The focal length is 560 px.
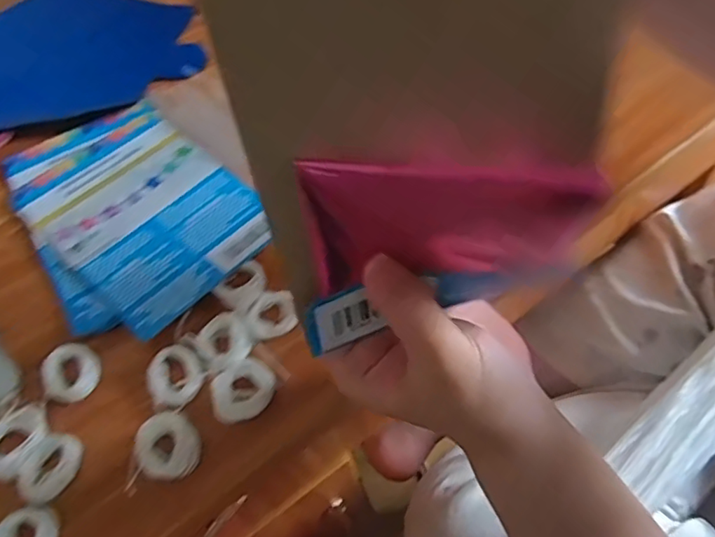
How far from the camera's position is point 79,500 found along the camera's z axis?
0.293 meters

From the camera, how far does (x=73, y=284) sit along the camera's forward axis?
0.367 meters

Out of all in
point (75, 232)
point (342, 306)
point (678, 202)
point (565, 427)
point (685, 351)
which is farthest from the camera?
point (678, 202)

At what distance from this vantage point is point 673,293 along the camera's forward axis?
0.504m

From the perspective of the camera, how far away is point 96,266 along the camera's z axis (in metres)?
0.373

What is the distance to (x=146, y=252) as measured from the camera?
372mm

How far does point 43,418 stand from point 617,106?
0.443 meters

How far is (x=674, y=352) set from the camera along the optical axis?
0.504m

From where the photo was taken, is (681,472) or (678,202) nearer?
(681,472)

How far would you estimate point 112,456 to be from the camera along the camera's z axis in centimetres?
30.6

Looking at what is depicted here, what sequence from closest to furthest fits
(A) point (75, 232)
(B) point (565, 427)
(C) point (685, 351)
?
(B) point (565, 427), (A) point (75, 232), (C) point (685, 351)

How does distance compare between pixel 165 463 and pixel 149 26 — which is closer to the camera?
pixel 165 463

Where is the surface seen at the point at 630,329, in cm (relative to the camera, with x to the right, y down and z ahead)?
(25.6, 5.7, 51.1)

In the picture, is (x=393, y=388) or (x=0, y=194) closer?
(x=393, y=388)

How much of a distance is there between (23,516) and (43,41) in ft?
1.368

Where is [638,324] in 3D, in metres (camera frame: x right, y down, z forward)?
(0.263, 0.052, 0.508)

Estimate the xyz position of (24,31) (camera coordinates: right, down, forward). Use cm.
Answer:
(-30.4, -21.9, 53.6)

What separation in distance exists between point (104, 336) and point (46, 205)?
12.6 centimetres

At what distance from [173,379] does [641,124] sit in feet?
1.264

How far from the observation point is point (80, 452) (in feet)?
1.002

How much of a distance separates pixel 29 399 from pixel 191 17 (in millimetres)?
353

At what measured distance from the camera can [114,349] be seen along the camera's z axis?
13.45 inches

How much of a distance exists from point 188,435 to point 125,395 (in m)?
0.050
